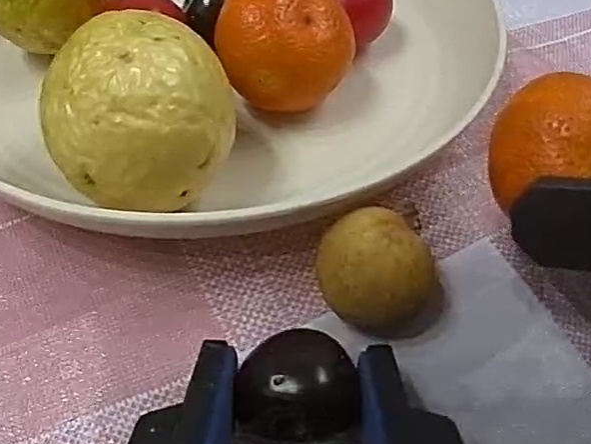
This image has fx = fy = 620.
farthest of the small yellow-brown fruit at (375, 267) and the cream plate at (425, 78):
The cream plate
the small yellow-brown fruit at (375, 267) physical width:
1.0 inches
